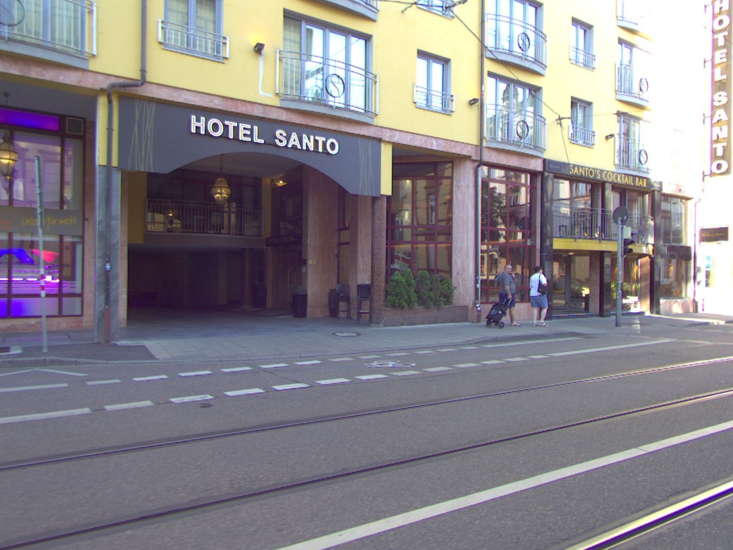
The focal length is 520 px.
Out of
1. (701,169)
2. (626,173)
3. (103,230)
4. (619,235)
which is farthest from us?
(701,169)

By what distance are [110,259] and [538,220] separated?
1371 cm

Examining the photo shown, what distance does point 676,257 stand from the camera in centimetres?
2459

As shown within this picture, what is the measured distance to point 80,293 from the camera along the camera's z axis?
12.4 metres

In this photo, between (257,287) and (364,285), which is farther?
(257,287)

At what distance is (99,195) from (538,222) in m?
13.8

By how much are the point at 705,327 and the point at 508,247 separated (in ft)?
21.9

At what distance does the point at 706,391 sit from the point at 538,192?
11.5m

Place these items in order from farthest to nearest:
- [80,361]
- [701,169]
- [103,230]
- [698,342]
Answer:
[701,169] → [698,342] → [103,230] → [80,361]

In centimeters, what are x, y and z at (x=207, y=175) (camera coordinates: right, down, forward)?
(-574, -345, 1828)

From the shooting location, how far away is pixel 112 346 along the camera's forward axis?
10399mm

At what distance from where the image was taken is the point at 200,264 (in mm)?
23809

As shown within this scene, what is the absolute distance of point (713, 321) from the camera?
19821 mm

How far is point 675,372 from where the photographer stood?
8979 millimetres

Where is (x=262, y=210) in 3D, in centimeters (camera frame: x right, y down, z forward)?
(-402, -239, 1971)

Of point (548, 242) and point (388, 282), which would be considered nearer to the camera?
point (388, 282)

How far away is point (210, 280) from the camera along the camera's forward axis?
22.6 metres

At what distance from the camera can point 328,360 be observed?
10.1 meters

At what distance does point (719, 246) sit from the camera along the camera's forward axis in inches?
1030

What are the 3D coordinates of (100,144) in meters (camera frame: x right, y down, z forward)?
(-5.44, -2.57, 10.26)

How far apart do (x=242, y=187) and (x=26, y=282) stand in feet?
26.3

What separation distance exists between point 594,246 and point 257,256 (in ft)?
44.8
